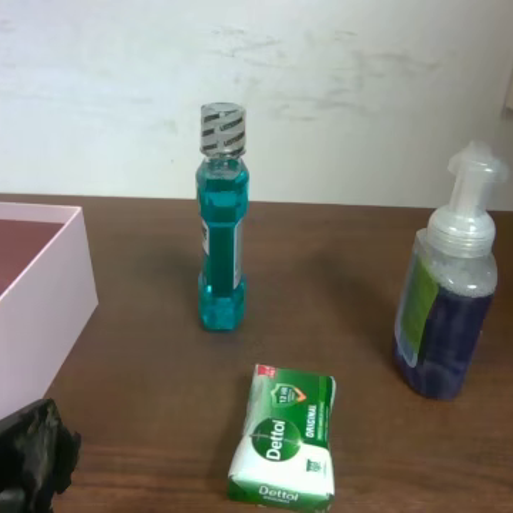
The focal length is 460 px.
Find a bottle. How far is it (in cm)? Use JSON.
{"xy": [452, 275], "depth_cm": 29.5}
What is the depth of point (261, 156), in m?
0.601
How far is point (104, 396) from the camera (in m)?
0.316
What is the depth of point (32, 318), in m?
0.291
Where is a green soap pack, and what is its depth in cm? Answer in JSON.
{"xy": [281, 470], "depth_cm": 24.2}
